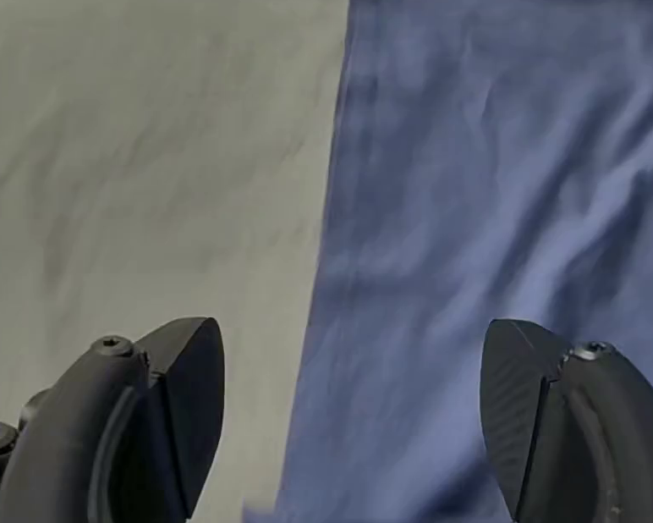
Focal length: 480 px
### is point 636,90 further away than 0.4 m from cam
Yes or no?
No

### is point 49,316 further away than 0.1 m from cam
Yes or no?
Yes

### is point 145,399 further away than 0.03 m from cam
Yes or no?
Yes

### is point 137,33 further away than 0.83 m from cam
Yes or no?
No

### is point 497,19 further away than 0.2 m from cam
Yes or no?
Yes

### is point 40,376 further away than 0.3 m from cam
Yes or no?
No

